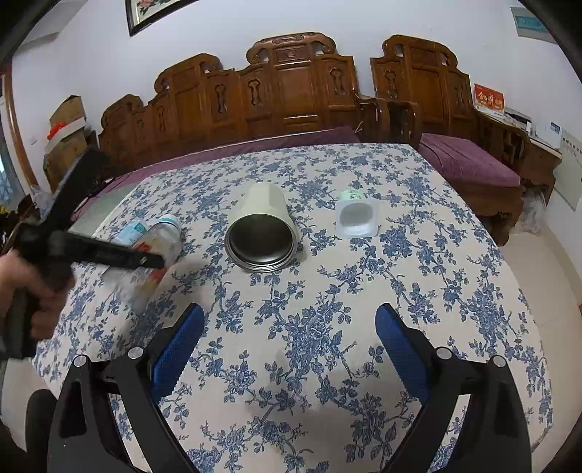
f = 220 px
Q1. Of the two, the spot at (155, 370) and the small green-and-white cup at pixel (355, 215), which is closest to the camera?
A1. The spot at (155, 370).

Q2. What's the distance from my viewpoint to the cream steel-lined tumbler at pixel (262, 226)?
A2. 30.5 centimeters.

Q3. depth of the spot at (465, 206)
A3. 34.8 centimeters.

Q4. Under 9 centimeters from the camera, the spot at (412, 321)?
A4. No.

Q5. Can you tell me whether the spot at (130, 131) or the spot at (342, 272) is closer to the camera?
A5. The spot at (342, 272).

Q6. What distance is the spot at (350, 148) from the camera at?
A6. 61.2 centimeters.

